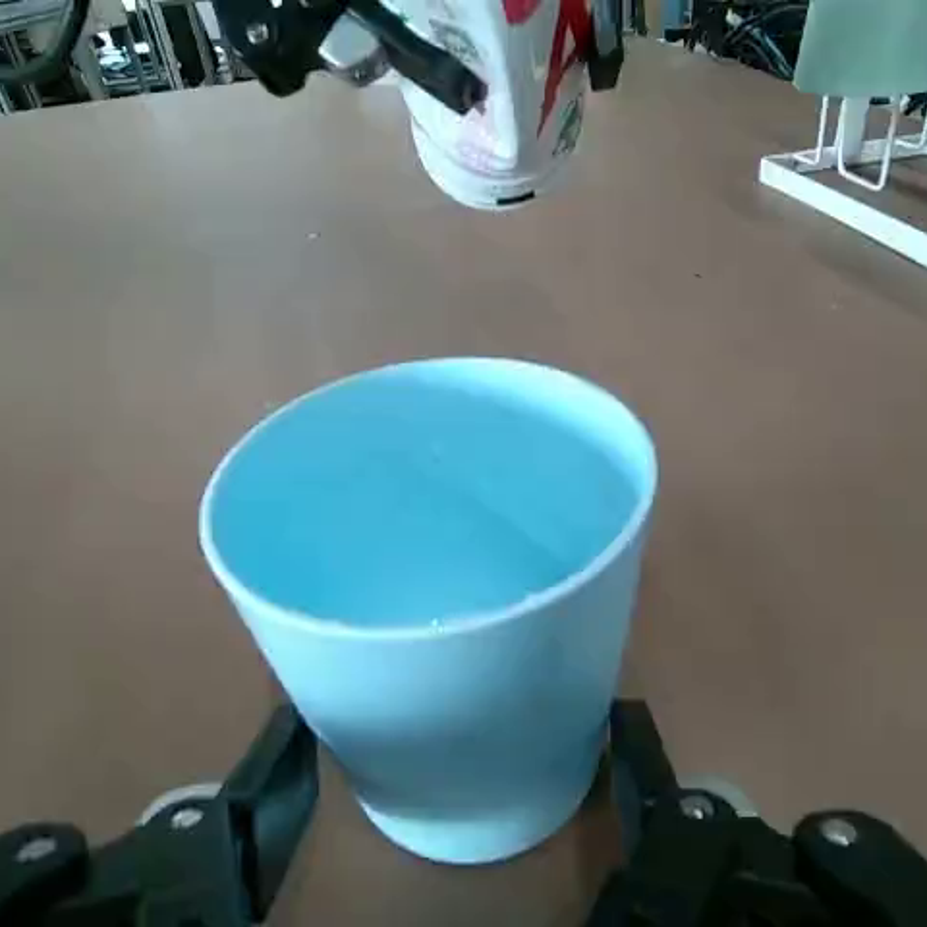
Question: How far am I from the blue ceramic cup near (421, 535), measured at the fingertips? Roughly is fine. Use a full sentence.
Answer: Measured at the fingertips, my distance to the blue ceramic cup near (421, 535) is 4 centimeters.

